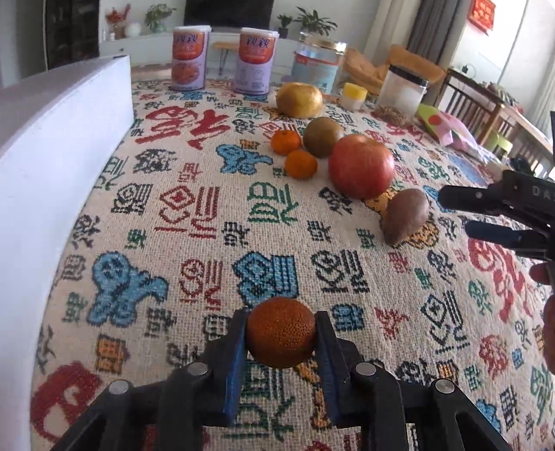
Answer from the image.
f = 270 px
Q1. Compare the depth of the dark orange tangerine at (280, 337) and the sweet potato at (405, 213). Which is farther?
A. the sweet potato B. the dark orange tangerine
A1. A

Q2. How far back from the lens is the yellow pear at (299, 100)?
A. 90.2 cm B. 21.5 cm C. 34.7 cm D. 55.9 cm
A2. C

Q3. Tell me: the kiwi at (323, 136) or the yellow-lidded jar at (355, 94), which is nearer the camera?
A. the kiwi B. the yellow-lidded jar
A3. A

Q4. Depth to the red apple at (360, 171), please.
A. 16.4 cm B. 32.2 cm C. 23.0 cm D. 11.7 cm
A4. C

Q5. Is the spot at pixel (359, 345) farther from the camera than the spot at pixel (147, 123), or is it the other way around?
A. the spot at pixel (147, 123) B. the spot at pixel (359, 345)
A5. A

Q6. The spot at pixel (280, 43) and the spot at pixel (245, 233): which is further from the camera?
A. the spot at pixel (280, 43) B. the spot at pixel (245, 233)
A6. A

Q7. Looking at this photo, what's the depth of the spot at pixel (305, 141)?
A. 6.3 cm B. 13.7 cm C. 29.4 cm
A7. C

